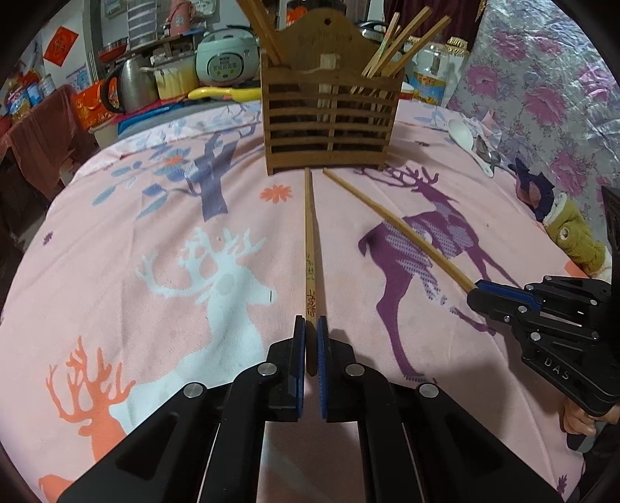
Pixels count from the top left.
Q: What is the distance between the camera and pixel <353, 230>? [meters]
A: 0.195 m
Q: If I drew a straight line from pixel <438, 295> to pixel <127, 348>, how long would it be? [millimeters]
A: 224 mm
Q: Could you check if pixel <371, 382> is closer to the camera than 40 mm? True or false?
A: false
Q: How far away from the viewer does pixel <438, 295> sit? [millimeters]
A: 160 mm
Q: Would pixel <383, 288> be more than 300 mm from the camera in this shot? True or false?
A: false
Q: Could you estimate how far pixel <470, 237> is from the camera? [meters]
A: 0.201 m
